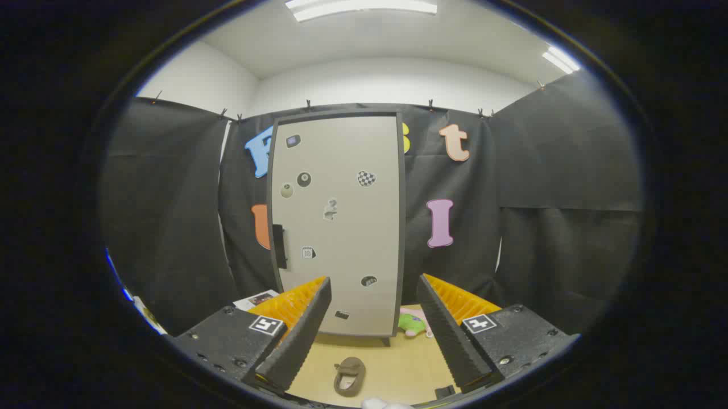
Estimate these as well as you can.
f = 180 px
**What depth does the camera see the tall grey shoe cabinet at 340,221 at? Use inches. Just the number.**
19.4

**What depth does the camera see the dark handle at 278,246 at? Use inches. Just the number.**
19.8

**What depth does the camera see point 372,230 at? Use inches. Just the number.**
19.2

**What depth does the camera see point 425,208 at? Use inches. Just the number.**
40.0

